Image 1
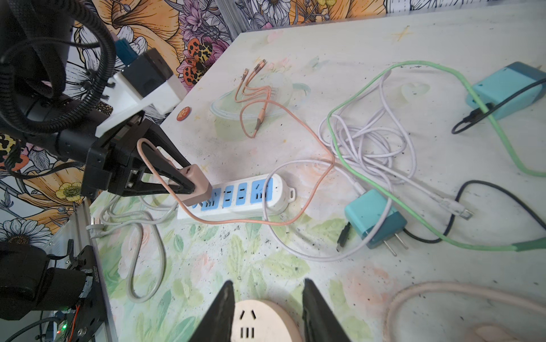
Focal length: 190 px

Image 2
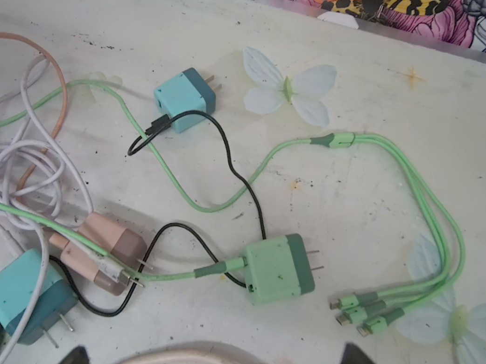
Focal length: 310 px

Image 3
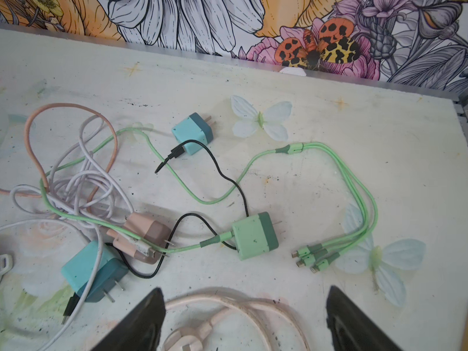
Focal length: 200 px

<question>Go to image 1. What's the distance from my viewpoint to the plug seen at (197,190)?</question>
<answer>Somewhere near 0.259 meters.</answer>
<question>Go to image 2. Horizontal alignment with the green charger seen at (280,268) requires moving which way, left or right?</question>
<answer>The answer is right.</answer>
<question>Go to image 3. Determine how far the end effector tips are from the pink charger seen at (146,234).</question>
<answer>0.160 meters in a straight line.</answer>
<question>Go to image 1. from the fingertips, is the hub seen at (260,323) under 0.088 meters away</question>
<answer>Nope.</answer>
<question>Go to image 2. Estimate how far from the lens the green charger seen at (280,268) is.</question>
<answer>The camera is 0.224 meters from the green charger seen at (280,268).</answer>
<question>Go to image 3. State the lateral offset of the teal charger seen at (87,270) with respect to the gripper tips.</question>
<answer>Estimate: 0.158 meters left.</answer>
